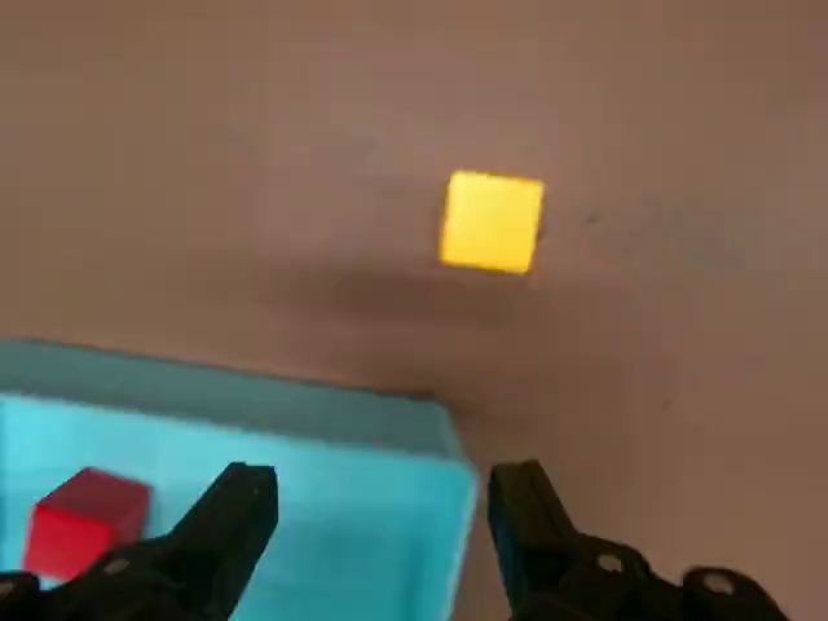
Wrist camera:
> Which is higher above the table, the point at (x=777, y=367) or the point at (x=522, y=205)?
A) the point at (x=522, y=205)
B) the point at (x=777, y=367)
A)
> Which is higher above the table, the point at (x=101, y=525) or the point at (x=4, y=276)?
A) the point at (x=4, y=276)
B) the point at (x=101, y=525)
B)
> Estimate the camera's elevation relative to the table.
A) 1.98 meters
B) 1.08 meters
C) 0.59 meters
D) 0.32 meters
D)
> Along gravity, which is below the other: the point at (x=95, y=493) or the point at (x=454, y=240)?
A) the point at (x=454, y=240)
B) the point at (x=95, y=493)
B)
